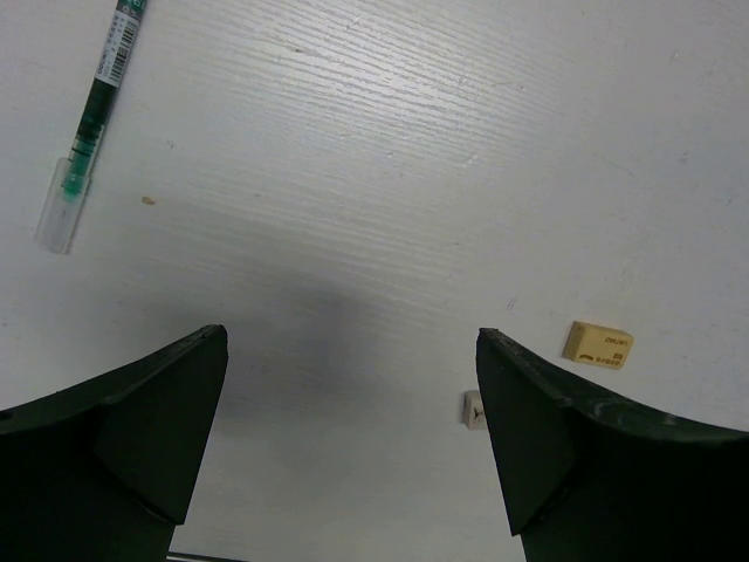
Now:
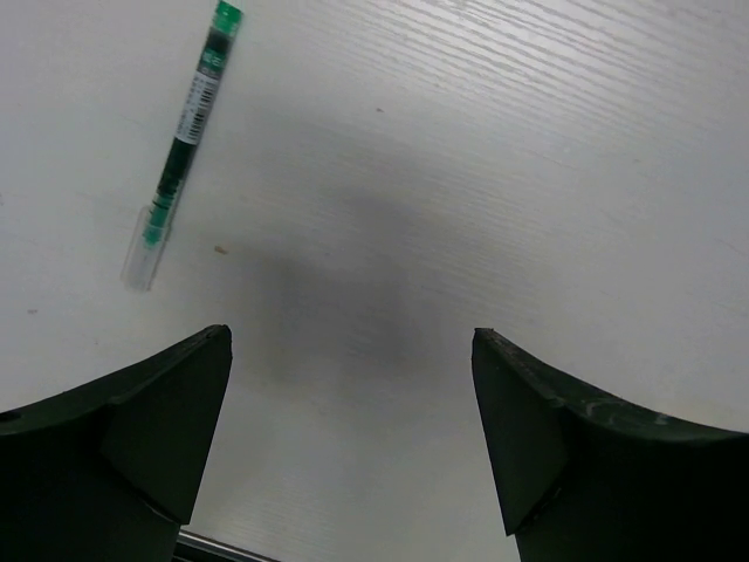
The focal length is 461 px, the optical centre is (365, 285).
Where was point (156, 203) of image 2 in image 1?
[76, 149]
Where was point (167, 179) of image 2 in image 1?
[89, 124]
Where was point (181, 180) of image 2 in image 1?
[103, 125]
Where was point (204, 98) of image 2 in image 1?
[125, 38]
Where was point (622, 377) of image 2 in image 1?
[540, 290]
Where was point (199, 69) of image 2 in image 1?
[119, 8]
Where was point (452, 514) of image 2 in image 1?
[407, 461]
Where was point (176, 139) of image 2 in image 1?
[96, 81]
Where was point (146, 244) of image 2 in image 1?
[66, 195]
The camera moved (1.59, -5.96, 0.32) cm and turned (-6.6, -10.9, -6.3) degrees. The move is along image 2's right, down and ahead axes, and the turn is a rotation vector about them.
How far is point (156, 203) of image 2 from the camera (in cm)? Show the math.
Same point in image 1: (76, 149)
Lens distortion: small
Corrected for the turn = (76, 149) rotated by (6.6, 10.9, 6.3) degrees = (195, 79)
Parallax in y = 79 - 203 = -124 px
Pixels from centre = 79 - 285 = -206 px
Depth = (focal length · move down - pixels from centre · move ahead) / parallax = (461 · (-5.96) - (-206) · 0.32) / (-124) = (-2747.56 - (-65.92)) / (-124) = -2681.64 / (-124) = 21.6 cm
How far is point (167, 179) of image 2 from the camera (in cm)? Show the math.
Same point in image 1: (89, 124)
Lens distortion: small
Corrected for the turn = (89, 124) rotated by (6.6, 10.9, 6.3) degrees = (208, 55)
Parallax in y = 55 - 179 = -124 px
Pixels from centre = 55 - 285 = -230 px
Depth = (focal length · move down - pixels from centre · move ahead) / parallax = (461 · (-5.96) - (-230) · 0.32) / (-124) = (-2747.56 - (-73.6)) / (-124) = -2673.96 / (-124) = 21.6 cm
